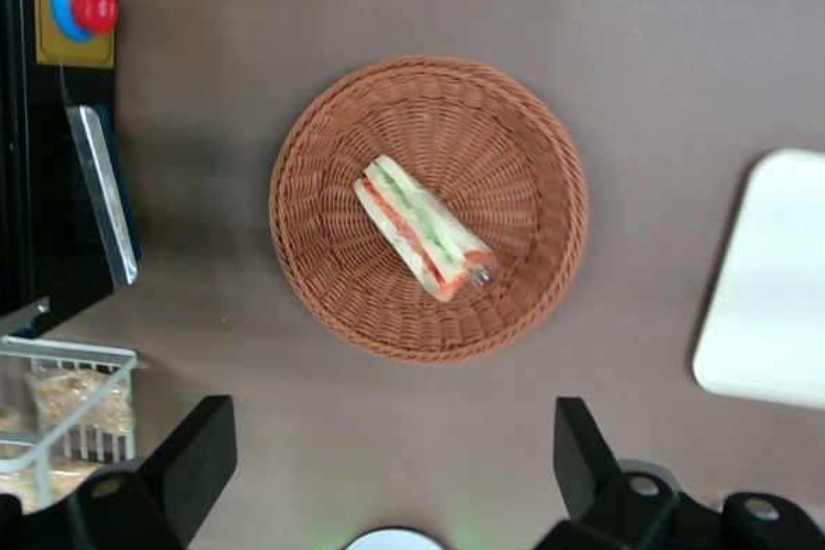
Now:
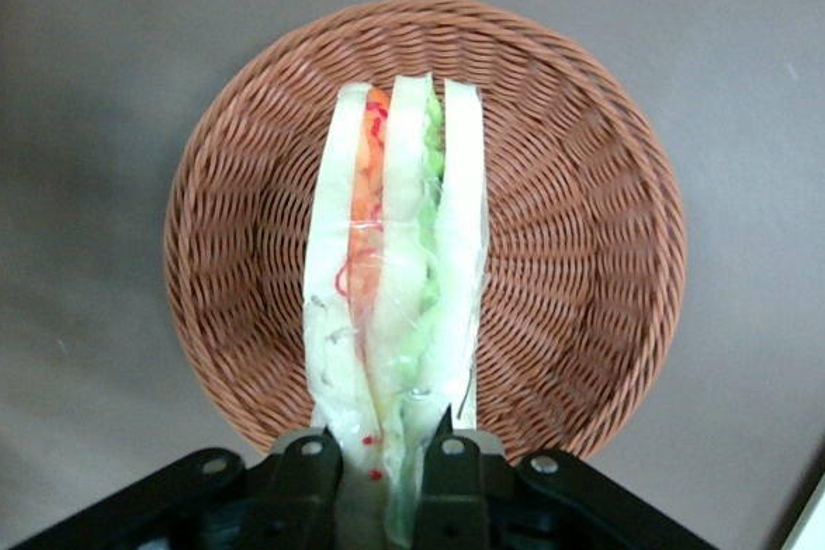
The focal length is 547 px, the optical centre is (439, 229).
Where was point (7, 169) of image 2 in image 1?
[160, 220]
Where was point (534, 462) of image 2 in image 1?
on the gripper
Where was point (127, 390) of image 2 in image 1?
[269, 336]
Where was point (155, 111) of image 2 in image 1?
[238, 162]
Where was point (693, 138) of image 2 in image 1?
[582, 92]
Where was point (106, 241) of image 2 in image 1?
[231, 249]
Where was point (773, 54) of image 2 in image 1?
[621, 24]
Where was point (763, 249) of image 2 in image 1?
[646, 151]
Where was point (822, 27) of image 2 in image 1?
out of view
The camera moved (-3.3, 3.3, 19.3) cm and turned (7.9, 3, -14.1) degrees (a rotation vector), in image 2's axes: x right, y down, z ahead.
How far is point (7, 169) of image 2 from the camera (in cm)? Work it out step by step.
Match in image 1: (160, 220)
Lens distortion: small
With the camera's turn undone = (160, 220) rotated by (-7.9, -3, 14.1) degrees = (125, 222)
Parallax in x = 125 - 7 = 118 px
Pixels from centre = 125 - 439 = -314 px
Depth = (focal length × move right - pixels from centre × move ahead) / parallax = (547 × (-3.3) - (-314) × 19.3) / 118 = (-1805.1 - (-6060.2)) / 118 = 4255.1 / 118 = 36.1 cm
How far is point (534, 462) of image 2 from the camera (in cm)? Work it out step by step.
Match in image 1: it moves with the camera, so can't triangulate
Estimated depth ≈ 10.9 cm
